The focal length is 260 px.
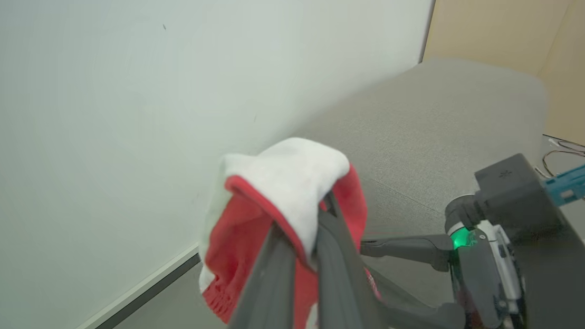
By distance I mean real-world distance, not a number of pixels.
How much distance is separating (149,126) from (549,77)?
1643mm

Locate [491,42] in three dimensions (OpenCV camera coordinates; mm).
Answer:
(957, -591, 1172)

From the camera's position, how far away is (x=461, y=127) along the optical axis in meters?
0.633

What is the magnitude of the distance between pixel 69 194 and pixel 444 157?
74.4 cm

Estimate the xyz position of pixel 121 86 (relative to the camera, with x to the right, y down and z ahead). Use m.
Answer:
(-0.306, -0.139, 0.465)

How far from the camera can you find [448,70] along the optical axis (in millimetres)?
981

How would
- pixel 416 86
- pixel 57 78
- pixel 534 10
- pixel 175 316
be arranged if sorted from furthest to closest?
1. pixel 534 10
2. pixel 416 86
3. pixel 175 316
4. pixel 57 78

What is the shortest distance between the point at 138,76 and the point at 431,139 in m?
0.639

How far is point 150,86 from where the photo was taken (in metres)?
0.503

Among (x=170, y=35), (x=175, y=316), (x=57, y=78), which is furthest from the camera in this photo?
(x=175, y=316)

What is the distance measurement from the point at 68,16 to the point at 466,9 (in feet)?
4.890

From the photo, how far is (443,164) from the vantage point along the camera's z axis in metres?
0.538

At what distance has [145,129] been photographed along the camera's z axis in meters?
0.522

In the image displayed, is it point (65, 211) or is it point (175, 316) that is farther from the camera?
point (175, 316)

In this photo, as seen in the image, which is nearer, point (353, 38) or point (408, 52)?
point (353, 38)

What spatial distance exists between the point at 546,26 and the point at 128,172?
1.666 meters

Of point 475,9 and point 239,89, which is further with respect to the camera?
point 475,9

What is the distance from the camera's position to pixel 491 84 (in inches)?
33.35

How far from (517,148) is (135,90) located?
834mm

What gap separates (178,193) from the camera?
62.8 centimetres

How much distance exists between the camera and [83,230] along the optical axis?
489 millimetres

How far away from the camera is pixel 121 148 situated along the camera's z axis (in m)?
0.498

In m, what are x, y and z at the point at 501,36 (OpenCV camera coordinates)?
(0.984, -0.606, 1.141)
